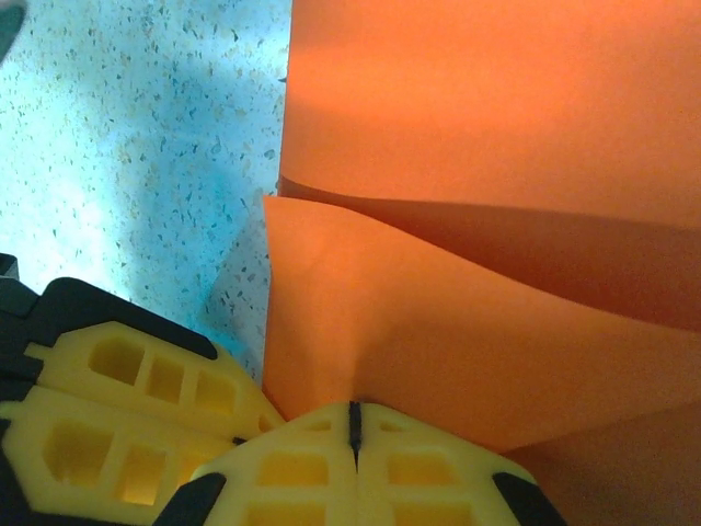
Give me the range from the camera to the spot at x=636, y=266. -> 0.061 m
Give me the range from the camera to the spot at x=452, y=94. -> 0.074 m
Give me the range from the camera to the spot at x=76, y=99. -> 0.165 m
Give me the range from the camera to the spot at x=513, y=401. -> 0.070 m
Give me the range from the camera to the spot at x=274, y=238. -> 0.100 m
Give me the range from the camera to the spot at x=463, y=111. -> 0.073 m
